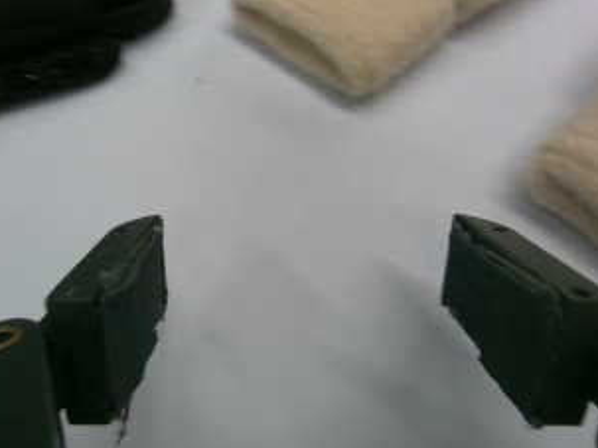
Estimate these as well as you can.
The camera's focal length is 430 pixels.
how about the spot at pixel [115, 117], is it farther than 33 cm from the camera
Answer yes or no. no
How far does the camera sit from the spot at pixel [237, 383]? Use cm. Roughly is fine. 11
camera to the spot at pixel [79, 239] distance pls
Use cm. Roughly is fine. 12
In this picture, how far from the camera is the spot at pixel [381, 330]? Use cm. Roughly is fine. 11
